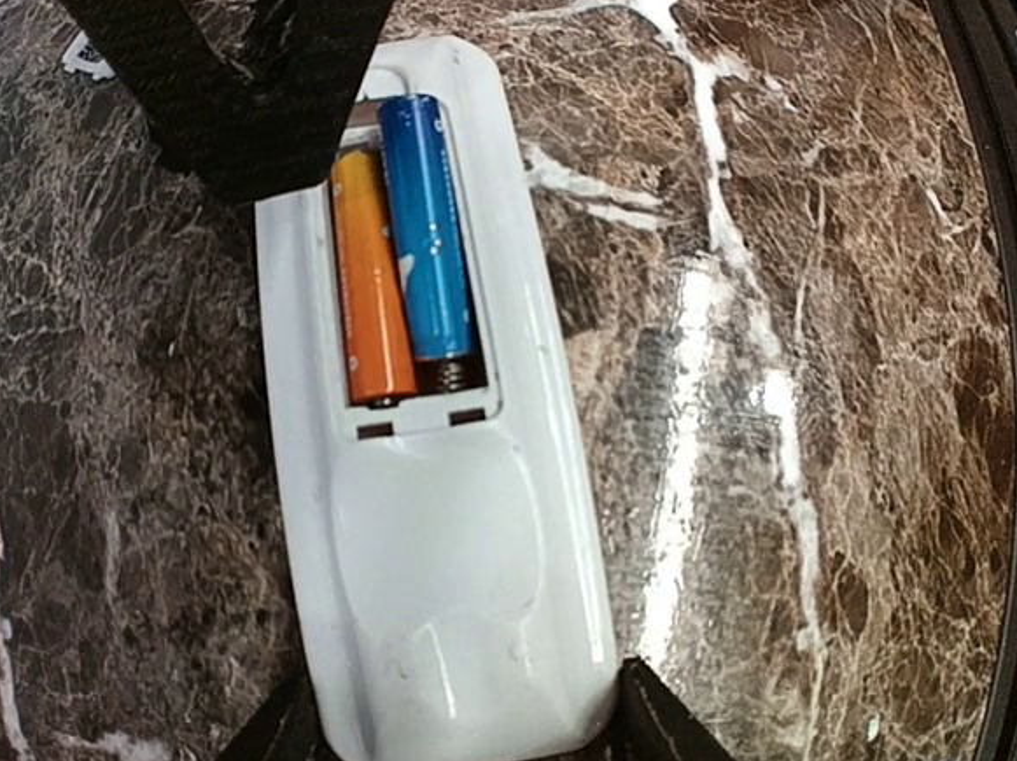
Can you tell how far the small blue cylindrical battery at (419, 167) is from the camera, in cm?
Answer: Roughly 9.2 cm.
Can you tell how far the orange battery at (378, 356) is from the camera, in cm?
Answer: Roughly 9.0 cm.
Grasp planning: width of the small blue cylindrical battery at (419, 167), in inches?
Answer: Roughly 0.4 in.
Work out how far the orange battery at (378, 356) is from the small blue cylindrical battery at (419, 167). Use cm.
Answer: Roughly 3.1 cm.
